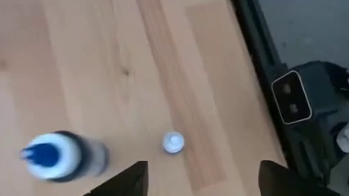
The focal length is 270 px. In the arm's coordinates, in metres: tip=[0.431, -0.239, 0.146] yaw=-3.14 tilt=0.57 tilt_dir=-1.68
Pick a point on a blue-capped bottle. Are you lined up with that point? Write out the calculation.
Blue-capped bottle: pixel (61, 157)
Going straight down, the gripper lands at: (172, 179)
Offset right in the image ≈ -0.070 m
Offset up in the image ≈ 0.010 m
Image right, in the arm's axes = (cos(yaw), sin(yaw)) = (cos(-3.14), sin(-3.14)) = (-1.000, -0.002)
Image up, in the arm's axes = (-sin(yaw), cos(yaw)) = (0.002, -1.000)
Move = offset right * image right + offset up * image up = -0.070 * (-1.000, -0.002) + 0.010 * (0.002, -1.000) = (0.070, -0.010) m
Target = tip + move = (0.431, -0.239) + (0.070, -0.010) = (0.501, -0.249) m
Distance to move = sqrt(0.070^2 + (-0.010)^2) = 0.071 m
Lined up (within 0.02 m)? 0.071 >= 0.02, so no
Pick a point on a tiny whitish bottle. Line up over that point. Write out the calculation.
Tiny whitish bottle: pixel (172, 142)
Going straight down, the gripper lands at: (172, 179)
Offset right in the image ≈ -0.003 m
Offset up in the image ≈ 0.029 m
Image right, in the arm's axes = (cos(yaw), sin(yaw)) = (cos(-3.14), sin(-3.14)) = (-1.000, -0.002)
Image up, in the arm's axes = (-sin(yaw), cos(yaw)) = (0.002, -1.000)
Move = offset right * image right + offset up * image up = -0.003 * (-1.000, -0.002) + 0.029 * (0.002, -1.000) = (0.003, -0.029) m
Target = tip + move = (0.431, -0.239) + (0.003, -0.029) = (0.434, -0.268) m
Distance to move = sqrt(0.003^2 + (-0.029)^2) = 0.029 m
Already lined up (within 0.02 m)? 0.029 >= 0.02, so no
